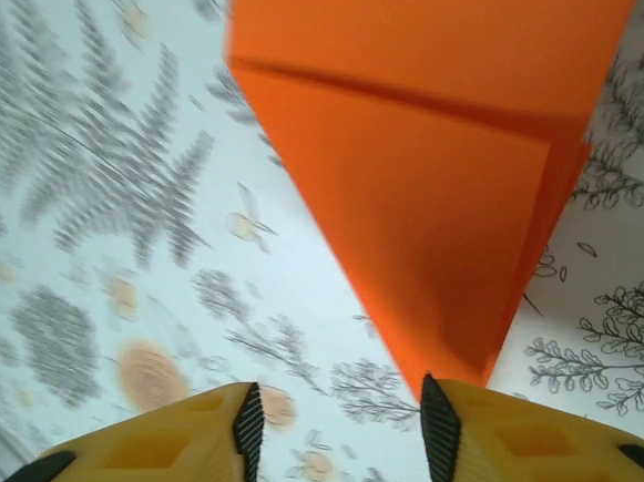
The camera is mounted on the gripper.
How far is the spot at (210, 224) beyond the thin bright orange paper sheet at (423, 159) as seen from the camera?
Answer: 3.9 cm.
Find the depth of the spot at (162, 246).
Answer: 15.8 cm.
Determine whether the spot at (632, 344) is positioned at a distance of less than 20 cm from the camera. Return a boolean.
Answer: True
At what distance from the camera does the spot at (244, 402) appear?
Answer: 8.2 cm.
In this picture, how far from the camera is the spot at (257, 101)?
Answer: 12.3 cm.
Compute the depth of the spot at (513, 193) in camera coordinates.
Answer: 9.9 cm.
